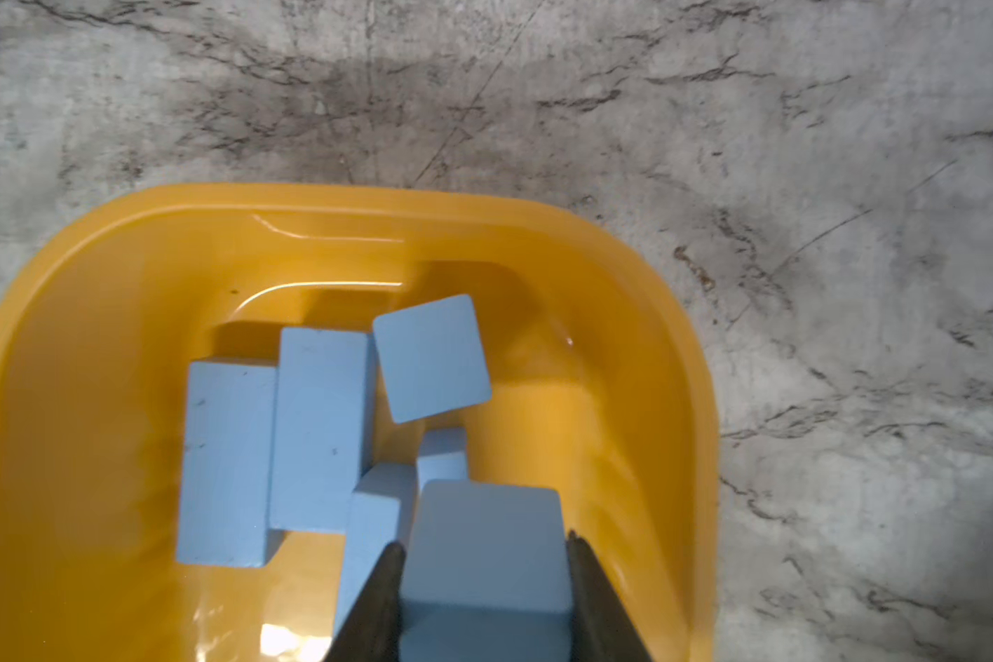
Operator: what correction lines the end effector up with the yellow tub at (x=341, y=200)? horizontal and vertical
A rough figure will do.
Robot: Left 3cm, then up 6cm
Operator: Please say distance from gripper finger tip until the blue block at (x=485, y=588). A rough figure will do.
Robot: 2cm
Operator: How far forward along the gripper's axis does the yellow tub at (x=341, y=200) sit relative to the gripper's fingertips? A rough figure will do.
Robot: 4cm
